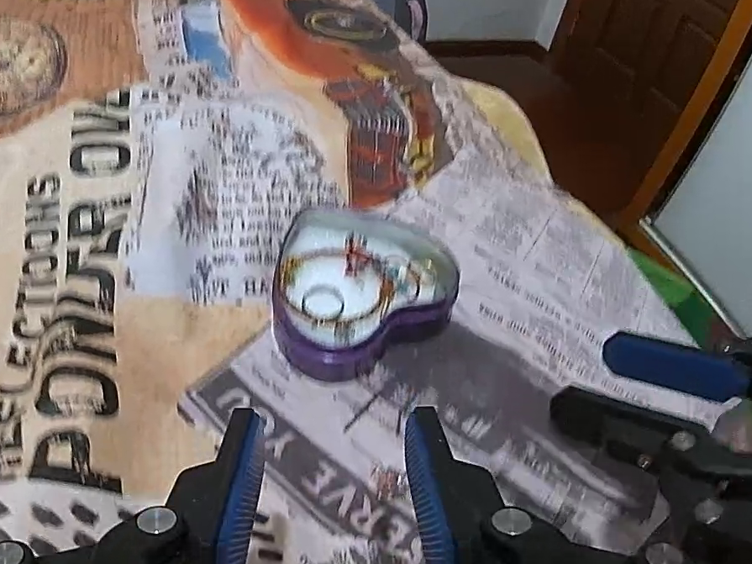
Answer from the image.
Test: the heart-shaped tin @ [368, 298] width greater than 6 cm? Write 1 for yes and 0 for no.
1
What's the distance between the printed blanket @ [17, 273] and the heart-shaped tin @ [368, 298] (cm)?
Around 19.8 cm
